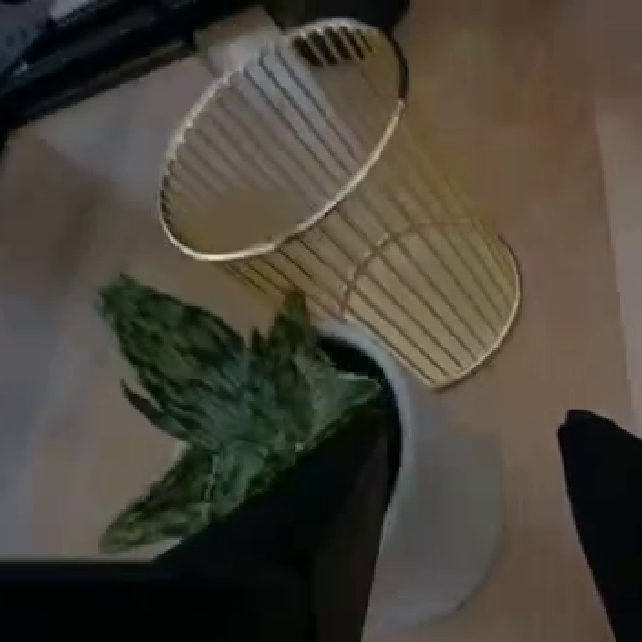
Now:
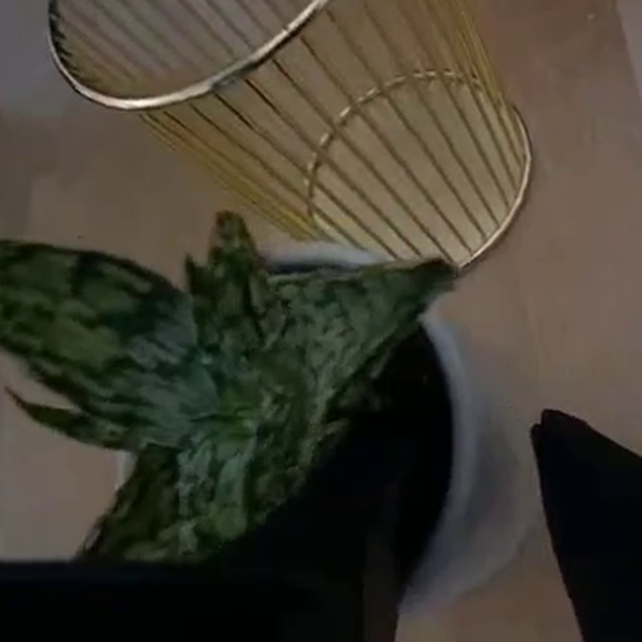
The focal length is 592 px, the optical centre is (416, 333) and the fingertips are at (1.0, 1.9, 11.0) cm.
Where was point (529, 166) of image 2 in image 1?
[518, 300]
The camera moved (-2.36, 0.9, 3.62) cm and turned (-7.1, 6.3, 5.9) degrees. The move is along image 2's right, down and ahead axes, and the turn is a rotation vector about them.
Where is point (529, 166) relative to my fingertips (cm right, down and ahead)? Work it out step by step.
Same point in image 1: (518, 300)
Lens distortion: small
Without the rotation = (518, 300) rotated by (7.1, -6.3, -5.9) degrees = (445, 219)
Parallax in x = 445 - 529 = -84 px
Pixels from centre = 445 - 416 = 29 px
Depth = (focal length * move right - pixels from centre * move ahead) / parallax = (592 * (-2.36) - 29 * 3.62) / (-84) = (-1397.12 - 104.98) / (-84) = -1502.1 / (-84) = 17.9 cm
Right of the camera = (x - centre x) * depth / focal length = (529 - 416) * 17.9 / 592 = 3.4 cm
Down from the camera = (y - centre y) * depth / focal length = (166 - 333) * 17.9 / 592 = -5.0 cm
From the fingertips = (right, down, depth) - fingertips = (3.4, -5.0, 17.9) - (1.0, 1.9, 11.0) = (2.4, -6.9, 6.9) cm
Would the fingertips close on that exact spot? no
